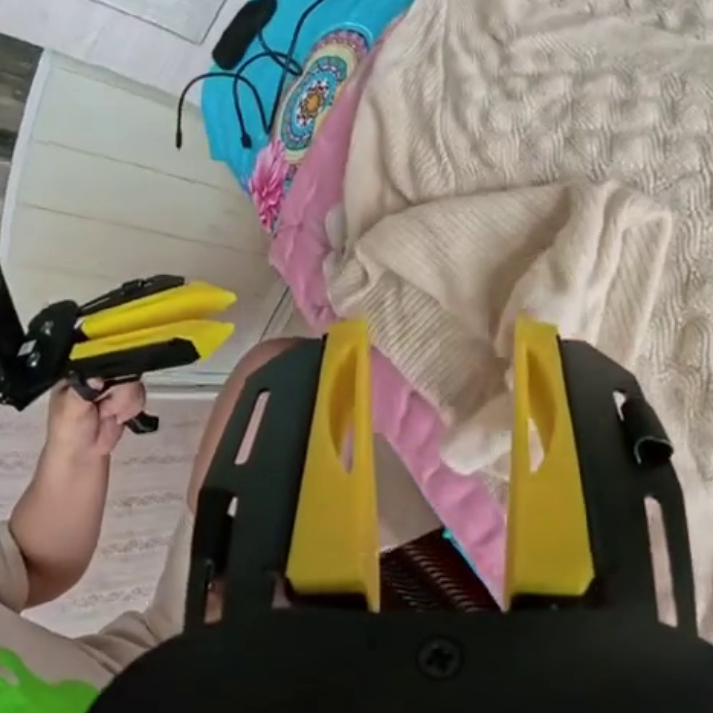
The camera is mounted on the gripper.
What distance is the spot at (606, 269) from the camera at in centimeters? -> Its depth is about 18.1 cm.
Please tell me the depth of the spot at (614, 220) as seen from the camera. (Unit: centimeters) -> I'd say 17.3 cm.
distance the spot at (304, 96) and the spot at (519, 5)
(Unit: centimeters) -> Around 29.3 cm.
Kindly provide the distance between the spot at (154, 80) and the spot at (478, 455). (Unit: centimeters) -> Straight line: 87.8 cm.
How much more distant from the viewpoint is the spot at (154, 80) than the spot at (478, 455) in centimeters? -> Roughly 44.9 cm.
